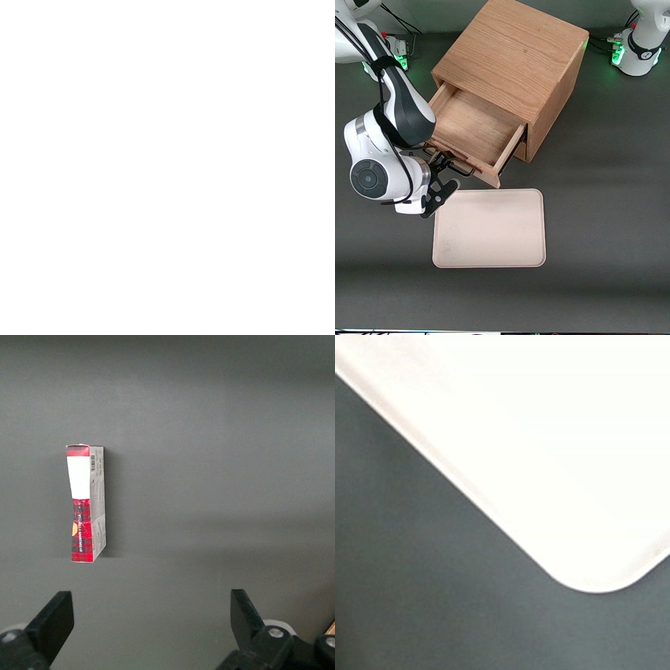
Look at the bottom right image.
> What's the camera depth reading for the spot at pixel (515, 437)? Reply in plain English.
Depth: 34.1 centimetres.
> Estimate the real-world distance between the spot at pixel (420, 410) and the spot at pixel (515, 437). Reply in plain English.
roughly 5.7 centimetres
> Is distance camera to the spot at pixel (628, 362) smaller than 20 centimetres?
no
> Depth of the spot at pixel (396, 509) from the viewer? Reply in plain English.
36.8 centimetres, roughly.
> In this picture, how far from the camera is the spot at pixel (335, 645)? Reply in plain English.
Approximately 40.4 centimetres.
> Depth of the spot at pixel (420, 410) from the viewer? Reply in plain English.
Close to 34.7 centimetres.
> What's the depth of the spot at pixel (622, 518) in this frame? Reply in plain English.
I'd estimate 34.4 centimetres.
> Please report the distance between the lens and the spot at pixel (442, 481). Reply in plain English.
The camera is 35.8 centimetres from the spot at pixel (442, 481).
